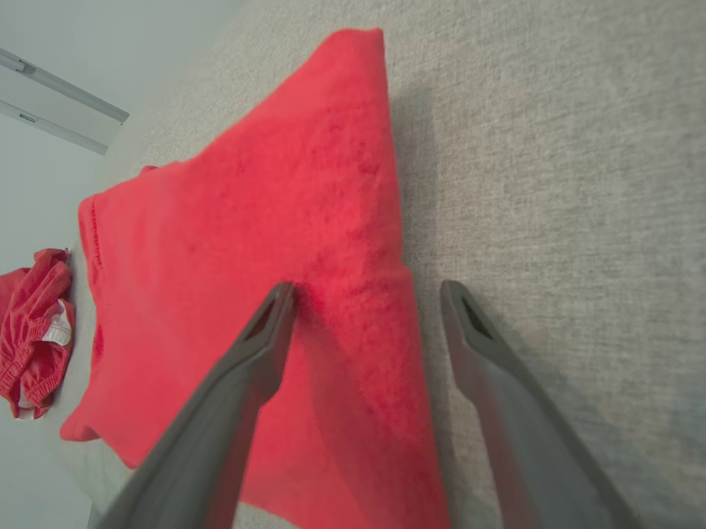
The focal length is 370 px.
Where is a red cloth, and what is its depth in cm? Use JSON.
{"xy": [20, 294], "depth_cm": 41.1}
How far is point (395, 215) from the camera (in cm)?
10.8
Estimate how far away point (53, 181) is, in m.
0.927
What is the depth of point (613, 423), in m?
0.082
